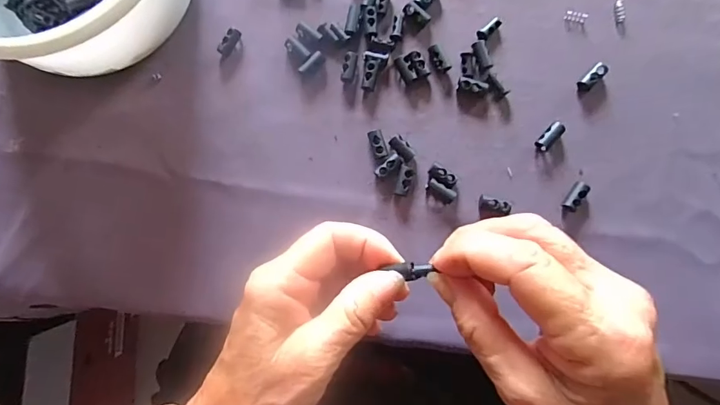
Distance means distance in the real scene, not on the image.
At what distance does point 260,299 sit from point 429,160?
0.141 metres

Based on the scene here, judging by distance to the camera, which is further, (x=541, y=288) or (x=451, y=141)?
(x=451, y=141)

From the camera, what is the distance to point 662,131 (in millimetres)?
291

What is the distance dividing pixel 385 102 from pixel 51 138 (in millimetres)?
222

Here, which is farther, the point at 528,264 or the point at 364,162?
the point at 364,162

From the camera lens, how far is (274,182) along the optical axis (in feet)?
0.926

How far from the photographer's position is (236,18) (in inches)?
11.11

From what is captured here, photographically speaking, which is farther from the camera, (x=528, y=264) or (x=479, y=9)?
(x=479, y=9)

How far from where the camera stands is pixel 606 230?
0.944ft

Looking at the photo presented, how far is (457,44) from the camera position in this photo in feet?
0.938

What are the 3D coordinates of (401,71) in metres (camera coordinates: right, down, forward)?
(0.026, -0.084, 0.281)

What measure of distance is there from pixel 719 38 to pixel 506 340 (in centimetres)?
25.2

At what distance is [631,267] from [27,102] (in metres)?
0.399

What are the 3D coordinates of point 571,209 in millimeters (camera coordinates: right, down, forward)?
(127, 3, 281)

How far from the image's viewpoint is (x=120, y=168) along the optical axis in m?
0.276

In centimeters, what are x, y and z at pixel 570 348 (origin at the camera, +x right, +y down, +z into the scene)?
(7.4, 5.1, 16.7)

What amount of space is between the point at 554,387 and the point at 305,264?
0.111 metres

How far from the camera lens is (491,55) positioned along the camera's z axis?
0.949 ft

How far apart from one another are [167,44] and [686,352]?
0.374 m

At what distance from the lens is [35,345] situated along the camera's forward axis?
47.4 cm

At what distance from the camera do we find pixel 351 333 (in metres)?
0.204
